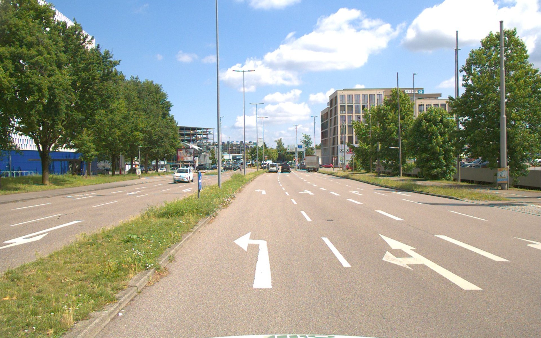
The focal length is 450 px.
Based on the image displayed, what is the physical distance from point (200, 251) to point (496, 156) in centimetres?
2997

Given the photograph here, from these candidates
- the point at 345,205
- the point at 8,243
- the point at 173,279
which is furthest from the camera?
the point at 345,205

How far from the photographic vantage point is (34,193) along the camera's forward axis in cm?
3364

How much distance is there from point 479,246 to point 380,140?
160 feet

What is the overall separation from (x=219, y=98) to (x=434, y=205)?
1303 centimetres

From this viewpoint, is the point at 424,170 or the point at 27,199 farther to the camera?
the point at 424,170

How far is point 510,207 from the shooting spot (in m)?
18.9

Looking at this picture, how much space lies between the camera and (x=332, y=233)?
1086 cm

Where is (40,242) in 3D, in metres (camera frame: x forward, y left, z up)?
(9.55, 4.92, -1.52)

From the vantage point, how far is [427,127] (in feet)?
141

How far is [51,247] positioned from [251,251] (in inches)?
152

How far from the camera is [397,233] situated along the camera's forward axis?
10909 mm

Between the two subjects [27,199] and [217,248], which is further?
[27,199]

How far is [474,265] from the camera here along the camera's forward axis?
750 cm

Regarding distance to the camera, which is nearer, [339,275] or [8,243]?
[339,275]

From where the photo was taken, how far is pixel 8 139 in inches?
1257

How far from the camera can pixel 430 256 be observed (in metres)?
8.19

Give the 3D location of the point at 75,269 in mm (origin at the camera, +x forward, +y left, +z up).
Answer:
(6229, 2737, -1351)

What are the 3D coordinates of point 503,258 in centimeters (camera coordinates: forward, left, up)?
(811, -407, -156)

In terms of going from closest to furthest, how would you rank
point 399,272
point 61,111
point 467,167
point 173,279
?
point 173,279 < point 399,272 < point 61,111 < point 467,167

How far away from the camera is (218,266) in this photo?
7.06m

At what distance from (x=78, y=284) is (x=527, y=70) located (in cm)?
3111

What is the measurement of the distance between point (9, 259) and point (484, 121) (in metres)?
29.4
